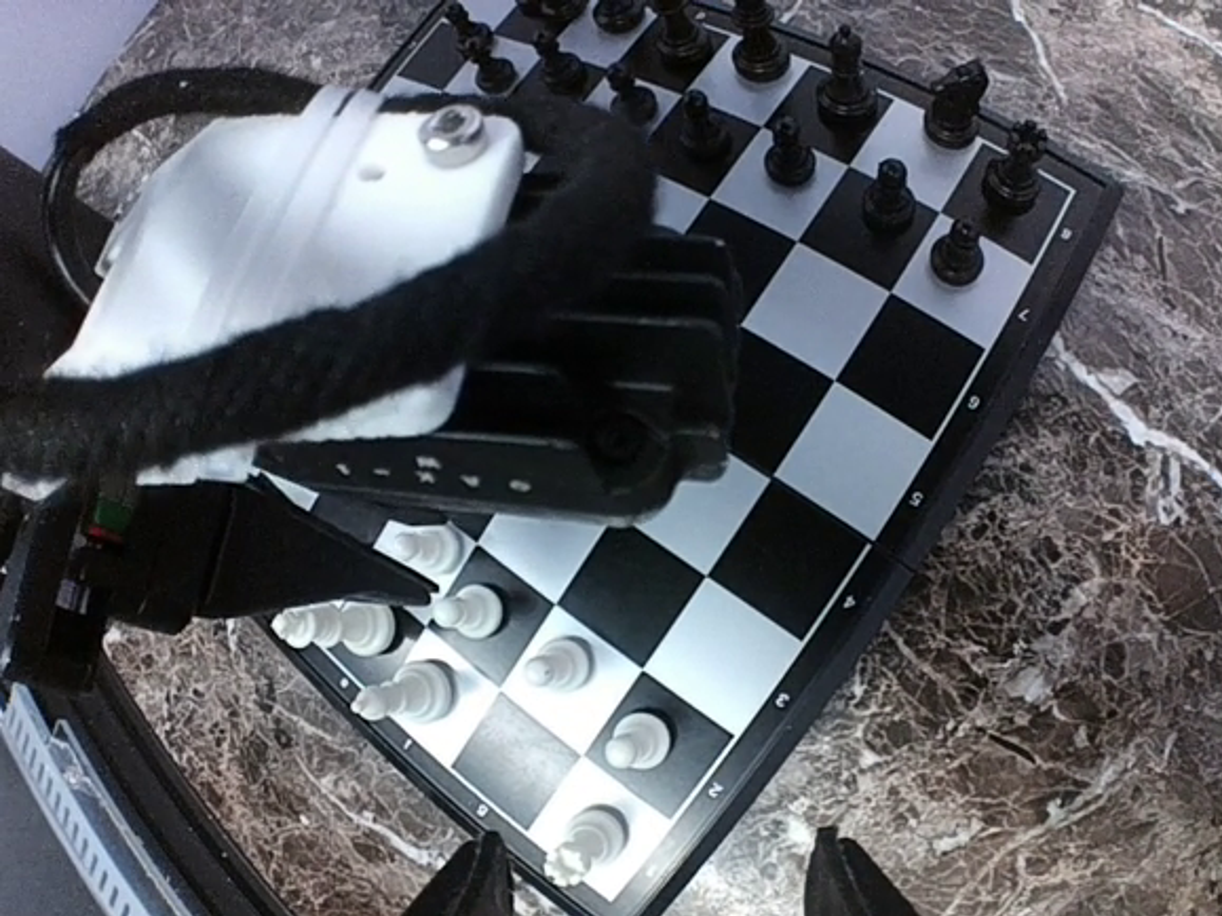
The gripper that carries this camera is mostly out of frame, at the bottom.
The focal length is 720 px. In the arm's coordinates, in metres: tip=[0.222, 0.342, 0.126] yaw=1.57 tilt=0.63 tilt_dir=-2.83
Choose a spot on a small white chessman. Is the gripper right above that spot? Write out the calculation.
Small white chessman: pixel (594, 843)
Spot straight below the gripper: (739, 749)
Error right in the image: about -0.039 m
Error up in the image: about -0.027 m
Image right, in the arm's axes = (cos(yaw), sin(yaw)) = (cos(1.57), sin(1.57)) = (0.001, 1.000)
Image up, in the arm's axes = (-sin(yaw), cos(yaw)) = (-1.000, 0.001)
Move = error right * image right + error up * image up = -0.039 * (0.001, 1.000) + (-0.027) * (-1.000, 0.001) = (0.027, -0.039) m
Target = tip + move = (0.222, 0.342) + (0.027, -0.039) = (0.249, 0.303) m
Distance to move = sqrt(0.027^2 + (-0.039)^2) = 0.047 m
Lined up (within 0.02 m)? 0.047 >= 0.02, so no
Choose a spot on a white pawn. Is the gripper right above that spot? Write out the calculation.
White pawn: pixel (640, 743)
Spot straight below the gripper: (739, 749)
Error right in the image: about -0.026 m
Error up in the image: about 0.002 m
Image right, in the arm's axes = (cos(yaw), sin(yaw)) = (cos(1.57), sin(1.57)) = (0.001, 1.000)
Image up, in the arm's axes = (-sin(yaw), cos(yaw)) = (-1.000, 0.001)
Move = error right * image right + error up * image up = -0.026 * (0.001, 1.000) + 0.002 * (-1.000, 0.001) = (-0.002, -0.026) m
Target = tip + move = (0.222, 0.342) + (-0.002, -0.026) = (0.220, 0.316) m
Distance to move = sqrt((-0.002)^2 + (-0.026)^2) = 0.026 m
Lined up (within 0.02 m)? 0.026 >= 0.02, so no
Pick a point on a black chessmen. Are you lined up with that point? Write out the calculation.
Black chessmen: pixel (955, 110)
Spot straight below the gripper: (739, 749)
Error right in the image: about 0.073 m
Error up in the image: about 0.179 m
Image right, in the arm's axes = (cos(yaw), sin(yaw)) = (cos(1.57), sin(1.57)) = (0.001, 1.000)
Image up, in the arm's axes = (-sin(yaw), cos(yaw)) = (-1.000, 0.001)
Move = error right * image right + error up * image up = 0.073 * (0.001, 1.000) + 0.179 * (-1.000, 0.001) = (-0.179, 0.073) m
Target = tip + move = (0.222, 0.342) + (-0.179, 0.073) = (0.043, 0.415) m
Distance to move = sqrt((-0.179)^2 + 0.073^2) = 0.193 m
Lined up (within 0.02 m)? 0.193 >= 0.02, so no
